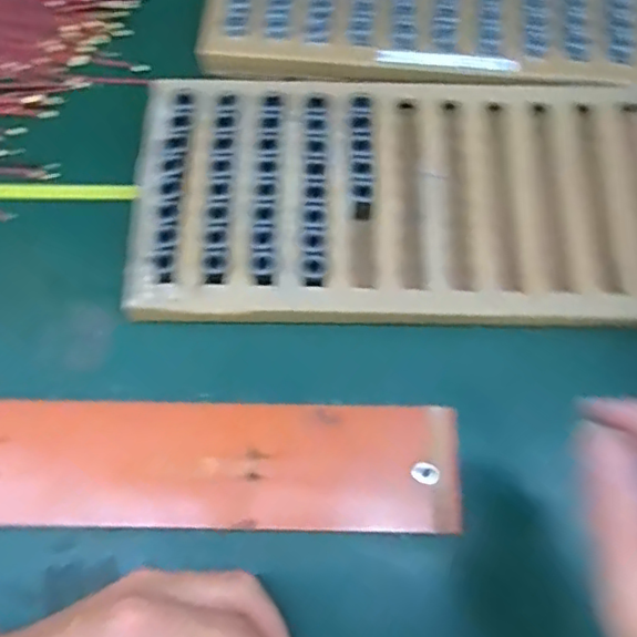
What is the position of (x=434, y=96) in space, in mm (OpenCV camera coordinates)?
(83, -159, 470)

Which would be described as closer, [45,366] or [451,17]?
[45,366]

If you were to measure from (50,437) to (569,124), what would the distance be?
40.5cm

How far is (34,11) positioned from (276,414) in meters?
0.380

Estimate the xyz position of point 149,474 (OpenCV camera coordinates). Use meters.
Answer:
(-0.101, 0.092, 0.402)

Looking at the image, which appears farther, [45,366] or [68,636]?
[45,366]

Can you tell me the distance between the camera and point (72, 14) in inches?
20.24

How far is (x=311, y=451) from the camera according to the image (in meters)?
0.405

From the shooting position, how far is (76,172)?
477mm

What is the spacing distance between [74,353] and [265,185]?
0.544 ft

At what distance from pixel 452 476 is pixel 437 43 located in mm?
304

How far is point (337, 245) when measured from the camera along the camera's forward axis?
42.5 centimetres

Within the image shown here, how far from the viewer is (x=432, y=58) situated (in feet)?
1.558

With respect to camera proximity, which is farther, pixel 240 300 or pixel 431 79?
pixel 431 79

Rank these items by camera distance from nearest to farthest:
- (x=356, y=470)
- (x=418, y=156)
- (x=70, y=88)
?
1. (x=356, y=470)
2. (x=418, y=156)
3. (x=70, y=88)

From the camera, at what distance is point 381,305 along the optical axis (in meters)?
0.419

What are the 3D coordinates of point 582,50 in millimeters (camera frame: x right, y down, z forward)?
(192, -195, 476)

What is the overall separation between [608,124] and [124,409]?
1.249 feet

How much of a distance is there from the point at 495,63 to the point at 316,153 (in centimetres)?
15.3

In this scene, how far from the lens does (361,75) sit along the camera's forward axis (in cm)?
47.0

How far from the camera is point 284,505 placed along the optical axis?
398 millimetres

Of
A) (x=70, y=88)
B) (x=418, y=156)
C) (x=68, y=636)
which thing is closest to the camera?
(x=68, y=636)

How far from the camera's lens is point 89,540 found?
39.8cm
